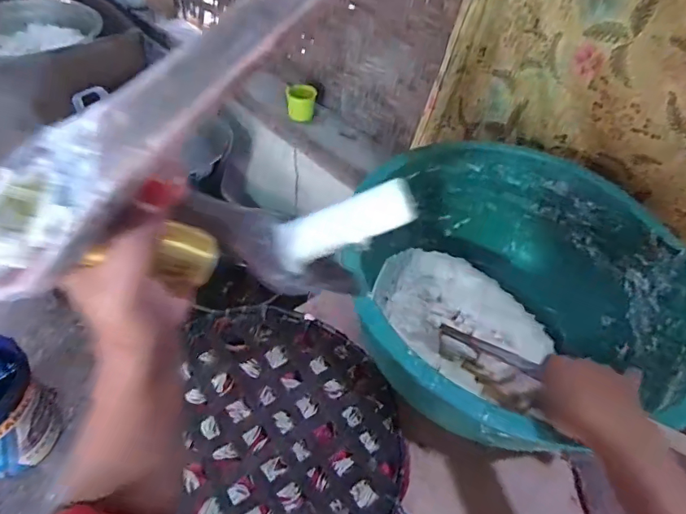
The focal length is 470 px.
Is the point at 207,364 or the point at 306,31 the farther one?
the point at 306,31

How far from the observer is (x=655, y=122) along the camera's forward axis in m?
0.65

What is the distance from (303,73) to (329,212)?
1112mm

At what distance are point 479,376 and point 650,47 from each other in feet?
1.53

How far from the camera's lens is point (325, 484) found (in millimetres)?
565

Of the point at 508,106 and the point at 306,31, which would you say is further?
the point at 306,31

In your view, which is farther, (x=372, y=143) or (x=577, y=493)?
(x=372, y=143)

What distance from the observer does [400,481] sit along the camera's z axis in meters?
0.57

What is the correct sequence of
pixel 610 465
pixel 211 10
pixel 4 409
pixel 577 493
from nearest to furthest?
1. pixel 610 465
2. pixel 577 493
3. pixel 4 409
4. pixel 211 10

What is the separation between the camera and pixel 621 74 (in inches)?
25.78

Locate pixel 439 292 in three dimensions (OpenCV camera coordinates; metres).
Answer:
(0.132, 0.049, 0.657)

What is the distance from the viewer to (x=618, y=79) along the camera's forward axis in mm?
659

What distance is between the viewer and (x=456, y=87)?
2.824 feet

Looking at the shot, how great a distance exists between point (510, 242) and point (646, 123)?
260mm

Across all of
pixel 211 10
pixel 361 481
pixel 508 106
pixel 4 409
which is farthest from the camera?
pixel 211 10

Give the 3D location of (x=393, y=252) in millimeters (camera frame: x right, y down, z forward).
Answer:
(83, -7, 791)

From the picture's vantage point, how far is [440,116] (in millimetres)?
897

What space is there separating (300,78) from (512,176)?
79.5cm

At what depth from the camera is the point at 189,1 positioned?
63.66 inches

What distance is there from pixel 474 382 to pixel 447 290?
131 mm

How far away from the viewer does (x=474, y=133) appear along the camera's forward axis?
868 mm

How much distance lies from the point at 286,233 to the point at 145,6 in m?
1.73

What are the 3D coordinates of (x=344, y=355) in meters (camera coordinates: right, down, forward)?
(0.001, 0.139, 0.664)
